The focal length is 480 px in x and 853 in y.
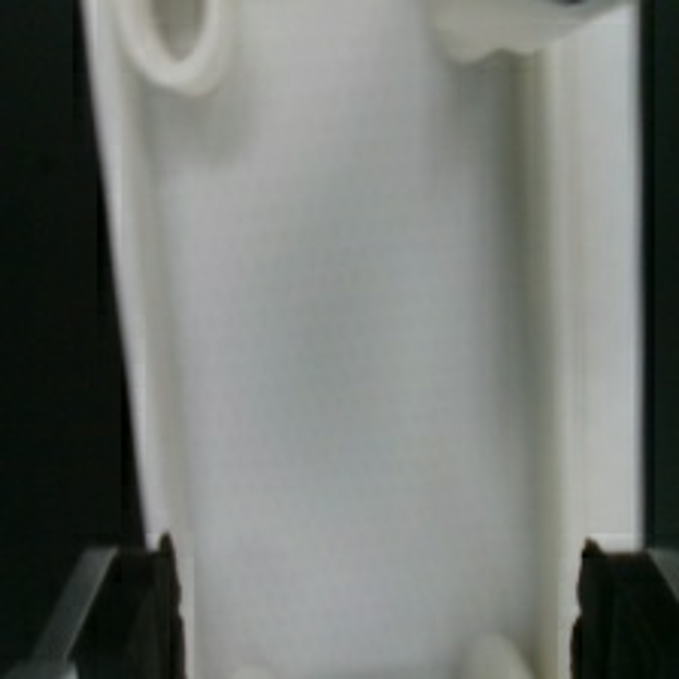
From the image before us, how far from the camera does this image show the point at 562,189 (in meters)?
0.162

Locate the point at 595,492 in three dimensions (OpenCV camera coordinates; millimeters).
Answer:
(90, 32, 172)

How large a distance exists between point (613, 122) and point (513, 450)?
3.09 inches

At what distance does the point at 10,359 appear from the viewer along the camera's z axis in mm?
186

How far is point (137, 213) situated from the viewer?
16.6cm

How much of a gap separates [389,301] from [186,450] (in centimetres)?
8.7

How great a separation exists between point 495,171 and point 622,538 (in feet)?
0.290

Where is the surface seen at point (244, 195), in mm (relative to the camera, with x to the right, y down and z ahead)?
(-38, -30, 181)

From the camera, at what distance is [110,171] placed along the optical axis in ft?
0.516

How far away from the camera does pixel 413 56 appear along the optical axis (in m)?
0.179

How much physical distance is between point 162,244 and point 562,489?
0.155 metres

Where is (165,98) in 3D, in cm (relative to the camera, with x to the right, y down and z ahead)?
(-6.5, -4.8, 17.5)

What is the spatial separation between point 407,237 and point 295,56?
5.7 centimetres

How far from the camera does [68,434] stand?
0.623 feet

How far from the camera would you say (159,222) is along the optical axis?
0.591 feet

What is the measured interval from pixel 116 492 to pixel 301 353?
8.1 centimetres

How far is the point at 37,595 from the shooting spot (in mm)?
196

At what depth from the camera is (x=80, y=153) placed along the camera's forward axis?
0.179 m
